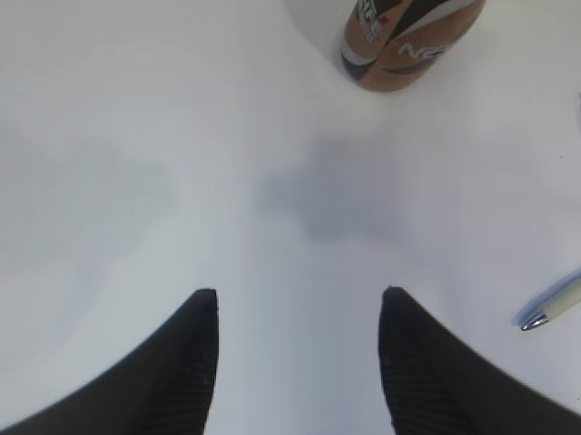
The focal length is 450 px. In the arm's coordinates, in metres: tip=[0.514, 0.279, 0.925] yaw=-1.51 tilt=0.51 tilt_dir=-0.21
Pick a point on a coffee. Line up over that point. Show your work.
Coffee: at (408, 41)
Where the gripper would land: (257, 285)
Gap right in the picture ~ 0.069 m
Gap up in the picture ~ 0.126 m
Picture right, in the arm's axes = (cos(yaw), sin(yaw)) = (cos(-1.51), sin(-1.51)) = (0.061, -0.998)
Picture up, in the arm's axes = (-sin(yaw), cos(yaw)) = (0.998, 0.061)
Move = gap right * picture right + gap up * picture up = 0.069 * (0.061, -0.998) + 0.126 * (0.998, 0.061) = (0.130, -0.061) m
Target = tip + move = (0.514, 0.279) + (0.130, -0.061) = (0.644, 0.218) m
Length of the move = sqrt(0.130**2 + (-0.061)**2) = 0.144 m
Lined up before moving (within 0.02 m)? 0.144 >= 0.02, so no
